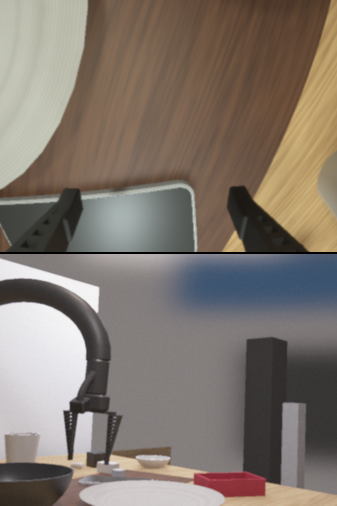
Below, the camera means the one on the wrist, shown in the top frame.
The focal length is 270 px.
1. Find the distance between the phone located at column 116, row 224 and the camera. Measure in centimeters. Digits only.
17.9
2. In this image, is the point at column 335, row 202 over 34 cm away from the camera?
no
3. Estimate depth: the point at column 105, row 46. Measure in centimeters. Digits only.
14.8
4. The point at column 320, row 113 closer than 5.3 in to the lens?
no
